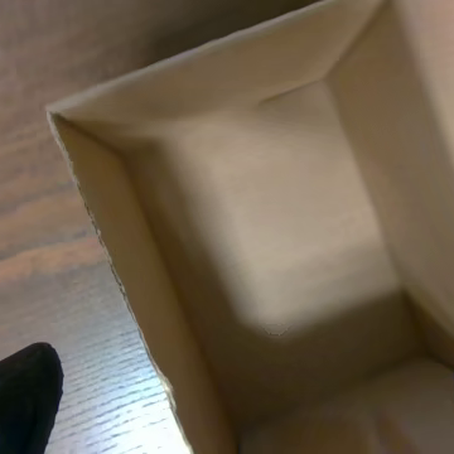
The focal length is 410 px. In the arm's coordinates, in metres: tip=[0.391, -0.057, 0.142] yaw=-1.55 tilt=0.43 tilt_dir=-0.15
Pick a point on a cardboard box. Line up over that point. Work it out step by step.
Cardboard box: at (256, 155)
Spot straight below the gripper: (235, 282)
Offset right in the picture ≈ 0.012 m
Offset up in the picture ≈ 0.077 m
Picture right, in the arm's axes = (cos(yaw), sin(yaw)) = (cos(-1.55), sin(-1.55)) = (0.021, -1.000)
Picture up, in the arm's axes = (-sin(yaw), cos(yaw)) = (1.000, 0.021)
Move = offset right × picture right + offset up × picture up = 0.012 × (0.021, -1.000) + 0.077 × (1.000, 0.021) = (0.077, -0.010) m
Target = tip + move = (0.391, -0.057) + (0.077, -0.010) = (0.468, -0.067) m
Length of the move = √(0.077² + (-0.010)²) = 0.078 m
Lined up before the move (within 0.02 m)? 0.078 ≥ 0.02, so no
